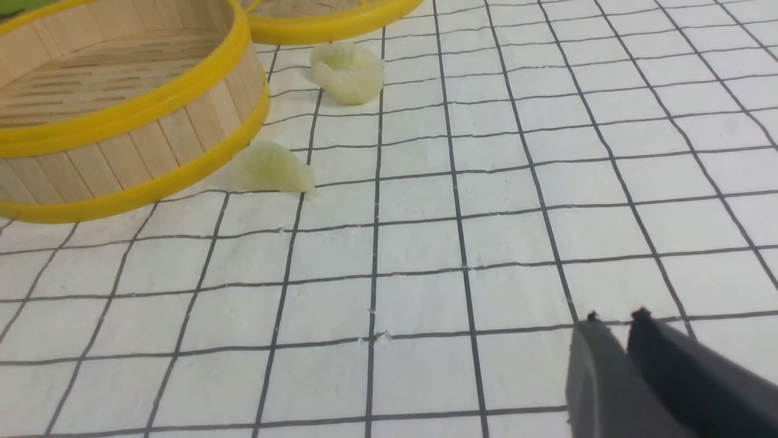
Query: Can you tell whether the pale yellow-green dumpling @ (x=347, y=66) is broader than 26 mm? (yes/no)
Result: Yes
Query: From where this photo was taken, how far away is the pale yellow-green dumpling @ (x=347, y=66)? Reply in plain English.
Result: Maybe 445 mm.
